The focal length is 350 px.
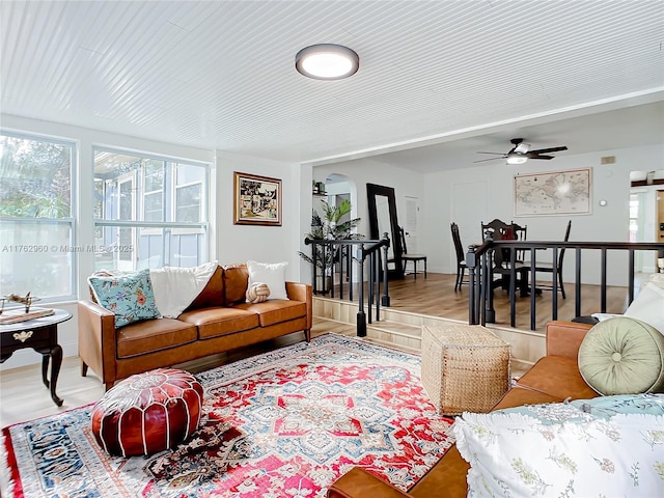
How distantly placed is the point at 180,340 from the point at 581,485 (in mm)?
2818

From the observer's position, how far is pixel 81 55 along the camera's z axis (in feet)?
7.16

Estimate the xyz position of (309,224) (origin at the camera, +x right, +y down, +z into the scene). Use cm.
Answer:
(-35, -39, 562)

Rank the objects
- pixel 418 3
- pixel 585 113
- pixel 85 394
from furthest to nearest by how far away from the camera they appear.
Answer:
pixel 585 113, pixel 85 394, pixel 418 3

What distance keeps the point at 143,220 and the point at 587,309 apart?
5493 millimetres

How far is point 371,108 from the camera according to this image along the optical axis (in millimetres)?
3148

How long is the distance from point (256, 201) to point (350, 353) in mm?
2673

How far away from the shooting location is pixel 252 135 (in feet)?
13.0

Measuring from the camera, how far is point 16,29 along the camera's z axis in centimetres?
194

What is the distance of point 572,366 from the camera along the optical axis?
6.18ft

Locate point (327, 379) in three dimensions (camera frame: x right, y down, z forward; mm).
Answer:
(-38, 1057, 2871)

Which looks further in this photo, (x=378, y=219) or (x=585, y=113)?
(x=378, y=219)

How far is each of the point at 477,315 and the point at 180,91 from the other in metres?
3.34

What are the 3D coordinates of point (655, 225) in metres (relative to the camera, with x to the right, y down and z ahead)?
(7.16, -0.52, 7.84)

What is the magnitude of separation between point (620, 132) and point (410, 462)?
5.70 meters

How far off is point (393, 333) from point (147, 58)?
328 cm

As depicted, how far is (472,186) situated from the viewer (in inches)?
306

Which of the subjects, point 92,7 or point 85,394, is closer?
point 92,7

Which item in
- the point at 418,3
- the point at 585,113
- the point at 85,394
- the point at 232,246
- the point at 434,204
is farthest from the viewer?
the point at 434,204

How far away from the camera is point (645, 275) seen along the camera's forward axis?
25.8ft

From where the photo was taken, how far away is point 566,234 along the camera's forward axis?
4.98 m

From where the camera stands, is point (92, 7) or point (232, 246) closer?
point (92, 7)

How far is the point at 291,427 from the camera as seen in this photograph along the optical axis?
2156 mm
